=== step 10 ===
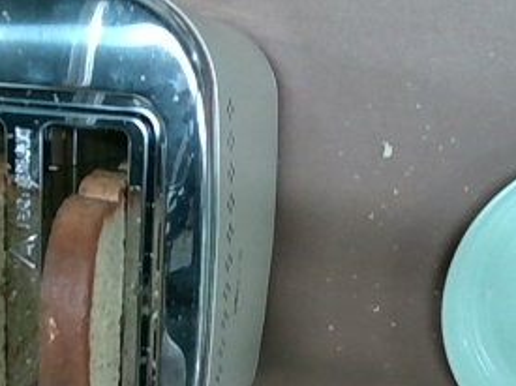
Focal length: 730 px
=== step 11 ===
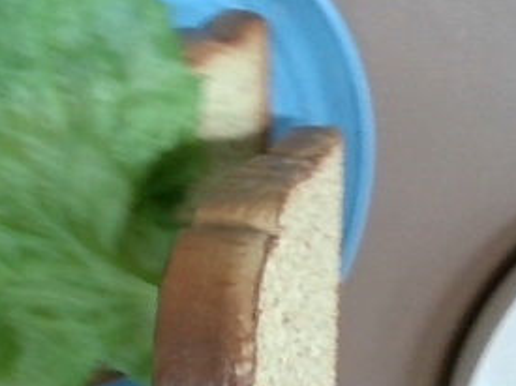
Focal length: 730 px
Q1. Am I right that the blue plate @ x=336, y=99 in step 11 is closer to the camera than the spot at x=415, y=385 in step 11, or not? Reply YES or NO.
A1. YES

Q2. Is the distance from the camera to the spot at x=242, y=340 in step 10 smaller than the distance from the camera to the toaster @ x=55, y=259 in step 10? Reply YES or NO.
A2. NO

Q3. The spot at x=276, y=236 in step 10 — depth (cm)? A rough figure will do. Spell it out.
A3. forty-seven centimetres

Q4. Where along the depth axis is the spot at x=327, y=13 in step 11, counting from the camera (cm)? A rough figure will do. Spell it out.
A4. twenty-five centimetres

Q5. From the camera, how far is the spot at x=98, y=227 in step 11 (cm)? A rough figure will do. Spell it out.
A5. twenty centimetres

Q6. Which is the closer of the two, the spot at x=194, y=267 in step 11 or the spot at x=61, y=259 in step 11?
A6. the spot at x=194, y=267 in step 11

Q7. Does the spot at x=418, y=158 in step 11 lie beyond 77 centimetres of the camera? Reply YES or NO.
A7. NO

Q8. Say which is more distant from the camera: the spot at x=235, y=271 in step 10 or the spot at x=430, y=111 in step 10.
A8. the spot at x=430, y=111 in step 10

